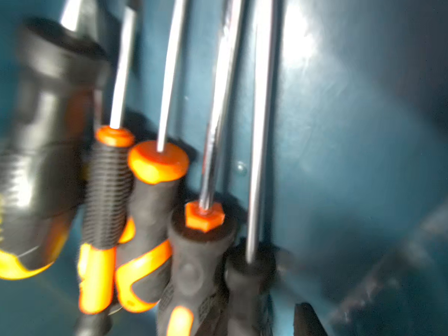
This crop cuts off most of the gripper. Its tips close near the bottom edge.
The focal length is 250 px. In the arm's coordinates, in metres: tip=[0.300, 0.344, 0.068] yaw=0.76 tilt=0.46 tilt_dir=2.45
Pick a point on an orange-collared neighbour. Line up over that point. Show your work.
Orange-collared neighbour: pixel (193, 275)
Spot straight below the gripper: (271, 309)
Offset right in the image ≈ -0.029 m
Offset up in the image ≈ 0.018 m
Image right, in the arm's axes = (cos(yaw), sin(yaw)) = (cos(0.76), sin(0.76)) = (0.725, 0.689)
Image up, in the arm's axes = (-sin(yaw), cos(yaw)) = (-0.689, 0.725)
Move = offset right × image right + offset up × image up = -0.029 × (0.725, 0.689) + 0.018 × (-0.689, 0.725) = (-0.033, -0.007) m
New position = tip + move = (0.300, 0.344) + (-0.033, -0.007) = (0.267, 0.337) m
Distance to move = √((-0.033)² + (-0.007)²) = 0.034 m
Lined up to begin with (within 0.02 m)? 0.034 ≥ 0.02, so no
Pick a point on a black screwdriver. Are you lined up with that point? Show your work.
Black screwdriver: pixel (248, 314)
Spot straight below the gripper: (271, 309)
Offset right in the image ≈ -0.010 m
Offset up in the image ≈ 0.001 m
Image right, in the arm's axes = (cos(yaw), sin(yaw)) = (cos(0.76), sin(0.76)) = (0.725, 0.689)
Image up, in the arm's axes = (-sin(yaw), cos(yaw)) = (-0.689, 0.725)
Move = offset right × image right + offset up × image up = -0.010 × (0.725, 0.689) + 0.001 × (-0.689, 0.725) = (-0.008, -0.006) m
New position = tip + move = (0.300, 0.344) + (-0.008, -0.006) = (0.292, 0.338) m
Distance to move = √((-0.008)² + (-0.006)²) = 0.010 m
Lined up (within 0.02 m)? 0.010 < 0.02, so yes
